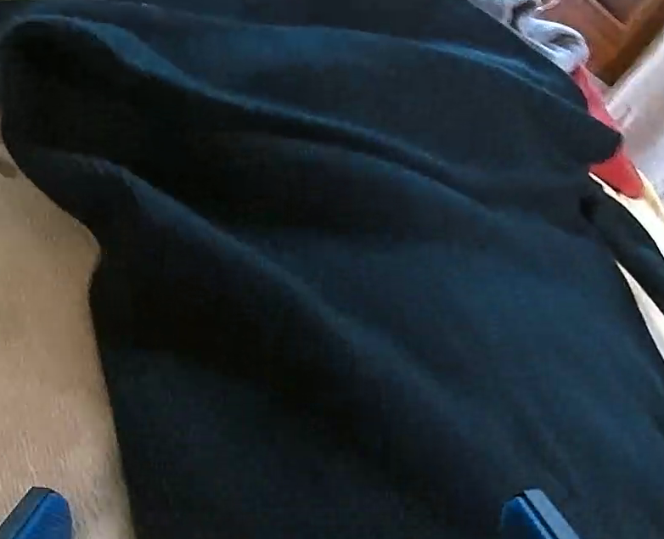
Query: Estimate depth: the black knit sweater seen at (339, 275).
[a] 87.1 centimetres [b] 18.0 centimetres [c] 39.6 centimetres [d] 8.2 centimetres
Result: b
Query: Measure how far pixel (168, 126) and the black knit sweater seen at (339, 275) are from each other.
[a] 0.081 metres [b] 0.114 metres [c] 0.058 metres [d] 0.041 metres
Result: a
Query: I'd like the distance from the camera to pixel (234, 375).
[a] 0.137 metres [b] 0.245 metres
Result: a
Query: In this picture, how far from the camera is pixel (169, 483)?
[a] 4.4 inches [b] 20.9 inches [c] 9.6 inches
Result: a
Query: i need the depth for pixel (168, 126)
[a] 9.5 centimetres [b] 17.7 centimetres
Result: b
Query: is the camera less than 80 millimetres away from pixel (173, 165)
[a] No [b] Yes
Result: a
